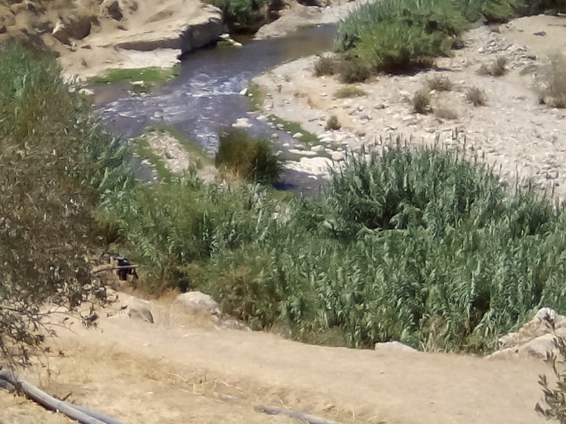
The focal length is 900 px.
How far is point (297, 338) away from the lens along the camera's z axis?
388 inches

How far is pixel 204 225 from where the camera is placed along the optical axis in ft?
39.5

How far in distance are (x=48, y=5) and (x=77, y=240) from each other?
80.6 ft

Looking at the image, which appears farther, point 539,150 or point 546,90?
point 546,90

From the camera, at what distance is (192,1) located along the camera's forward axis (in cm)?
3263

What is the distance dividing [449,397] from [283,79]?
18.4m

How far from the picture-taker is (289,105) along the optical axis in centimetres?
2232

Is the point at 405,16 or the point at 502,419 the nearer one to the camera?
the point at 502,419

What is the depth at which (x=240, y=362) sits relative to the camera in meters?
8.16

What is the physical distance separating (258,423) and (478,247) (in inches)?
214

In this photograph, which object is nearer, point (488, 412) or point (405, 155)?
point (488, 412)

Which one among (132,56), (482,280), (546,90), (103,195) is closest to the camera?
(482,280)

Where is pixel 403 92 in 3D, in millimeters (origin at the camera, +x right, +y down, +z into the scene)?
(2974, -2969, 22639)

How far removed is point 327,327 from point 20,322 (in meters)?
5.39

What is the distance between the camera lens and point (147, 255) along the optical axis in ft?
37.8

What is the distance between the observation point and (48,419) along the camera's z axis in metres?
6.38

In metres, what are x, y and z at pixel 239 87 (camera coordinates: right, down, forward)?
(-1.19, -3.39, 24.54)

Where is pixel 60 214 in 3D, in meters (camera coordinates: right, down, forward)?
(-1.20, 0.01, 4.79)

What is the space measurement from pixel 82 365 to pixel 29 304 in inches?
112

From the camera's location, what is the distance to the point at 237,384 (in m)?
7.61

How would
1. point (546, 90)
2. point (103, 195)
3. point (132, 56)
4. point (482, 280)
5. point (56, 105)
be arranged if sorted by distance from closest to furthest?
point (56, 105)
point (482, 280)
point (103, 195)
point (546, 90)
point (132, 56)

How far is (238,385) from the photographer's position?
7.57 metres

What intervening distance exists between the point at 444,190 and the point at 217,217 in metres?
3.19
